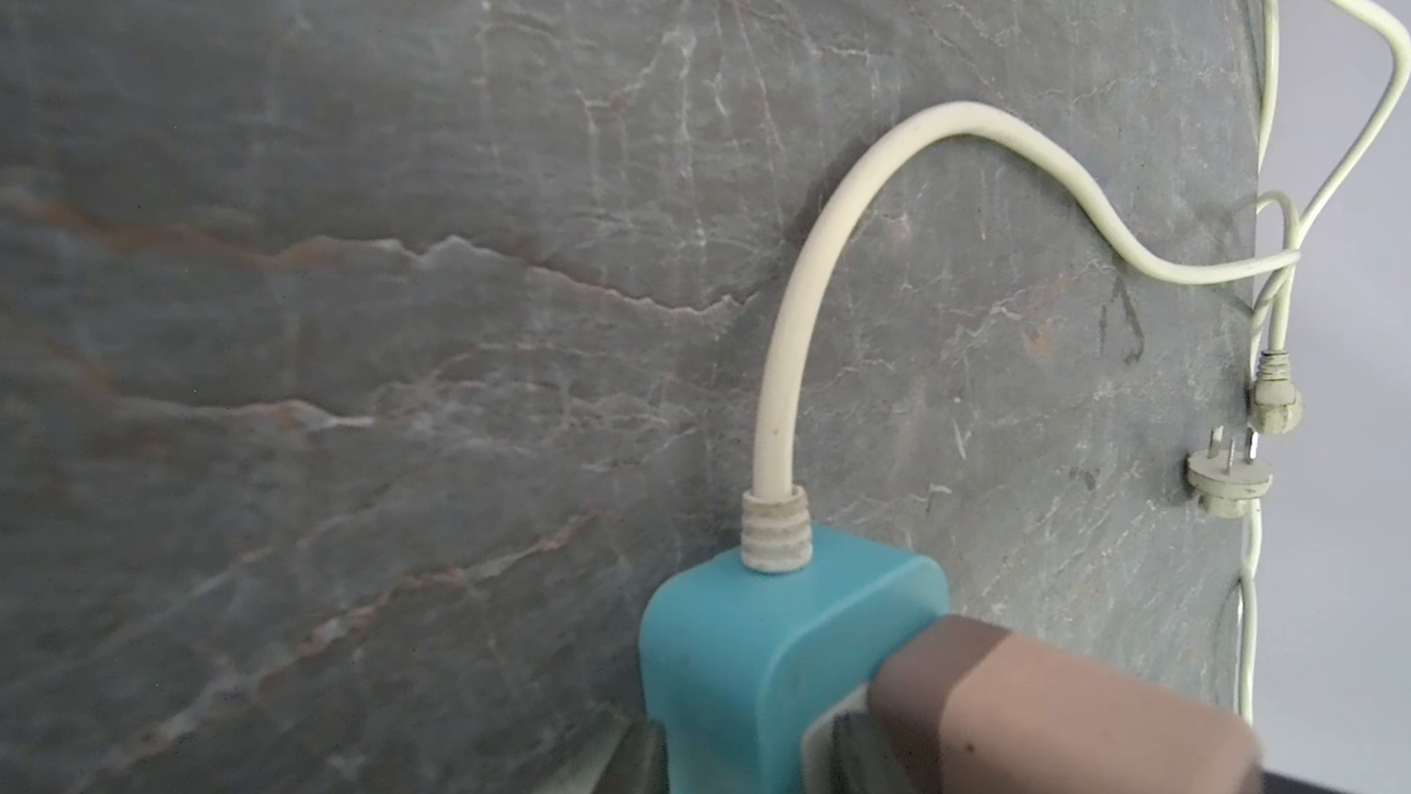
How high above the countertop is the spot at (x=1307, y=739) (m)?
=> 0.026m
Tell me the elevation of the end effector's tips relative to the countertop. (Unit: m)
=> 0.022m
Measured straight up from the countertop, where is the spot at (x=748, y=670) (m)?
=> 0.027m
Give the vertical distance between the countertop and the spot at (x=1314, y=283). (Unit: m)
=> 0.020m
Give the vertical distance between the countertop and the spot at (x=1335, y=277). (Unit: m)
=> 0.030m
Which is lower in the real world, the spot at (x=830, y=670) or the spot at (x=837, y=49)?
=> the spot at (x=837, y=49)
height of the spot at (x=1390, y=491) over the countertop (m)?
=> 0.061m
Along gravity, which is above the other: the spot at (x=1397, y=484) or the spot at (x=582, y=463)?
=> the spot at (x=1397, y=484)
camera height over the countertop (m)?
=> 0.093m
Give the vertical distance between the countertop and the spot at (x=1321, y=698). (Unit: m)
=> 0.032m
